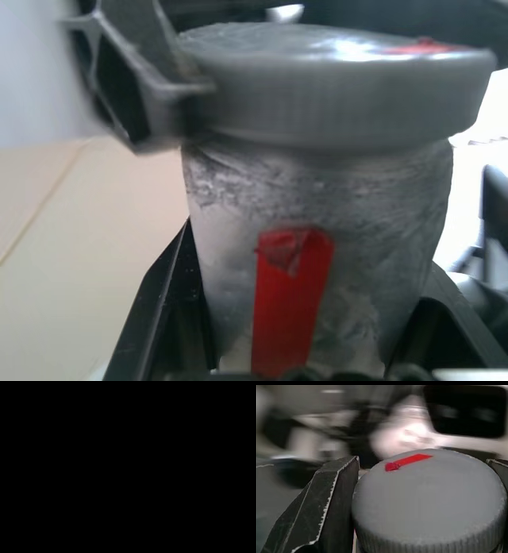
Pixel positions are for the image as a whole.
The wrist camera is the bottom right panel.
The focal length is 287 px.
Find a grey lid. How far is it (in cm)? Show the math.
Position in the image: (426, 508)
Edge pixels: (352, 510), (505, 510)
Size in the image = 505 - 352 = 153 px
Actual size ~ 4.2 cm
Depth = focal length * actual size / size in the image = 287 * 4.2 / 153 = 7.9 cm
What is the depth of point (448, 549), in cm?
6.9
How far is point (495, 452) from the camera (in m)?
0.152
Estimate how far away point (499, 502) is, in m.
0.078
